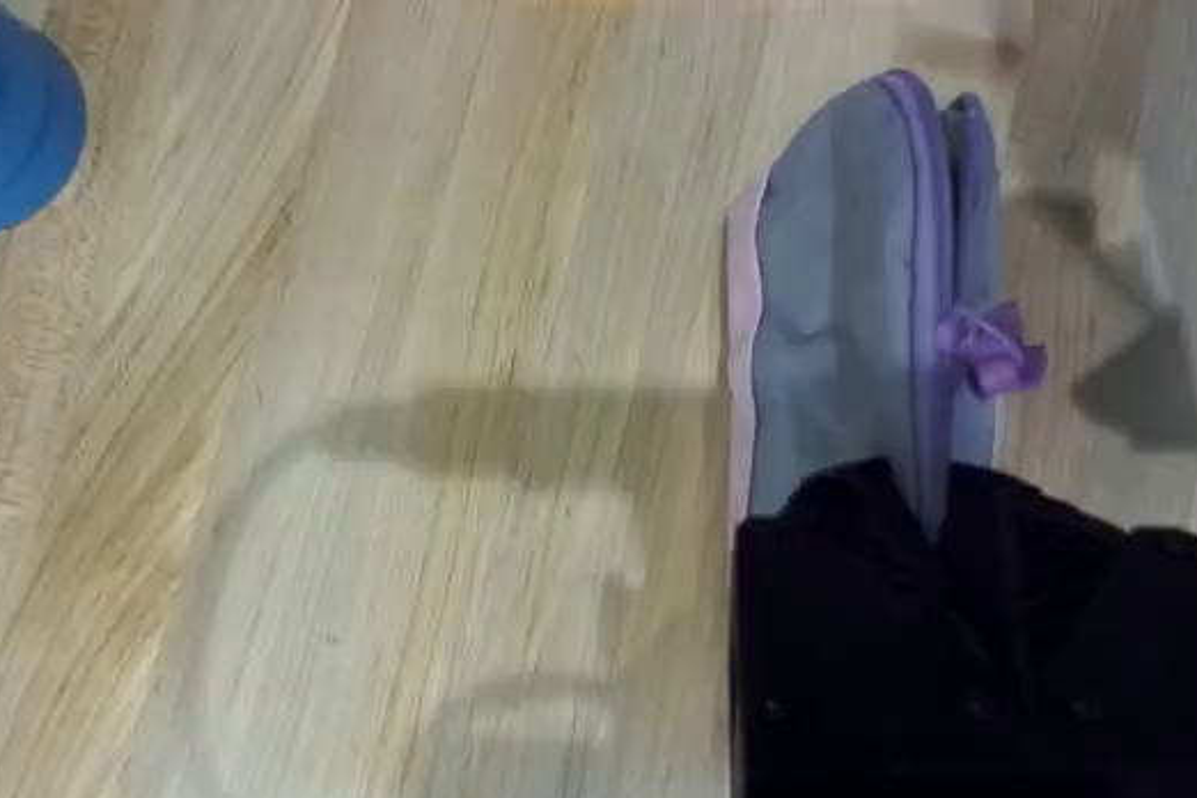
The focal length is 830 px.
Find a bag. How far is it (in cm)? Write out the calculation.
Pixel: (879, 351)
Edge pixels: (883, 74), (887, 462)
Apparent size = sqrt((887 - 883)**2 + (462 - 74)**2) = 388 px
True size ~ 8.9 cm
Depth = focal length * true size / apparent size = 830 * 8.9 / 388 = 19.0 cm
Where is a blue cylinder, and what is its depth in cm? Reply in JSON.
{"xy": [33, 83], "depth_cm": 24.7}
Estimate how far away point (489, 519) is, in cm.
27.0
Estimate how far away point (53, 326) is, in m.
0.263
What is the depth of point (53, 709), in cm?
25.4
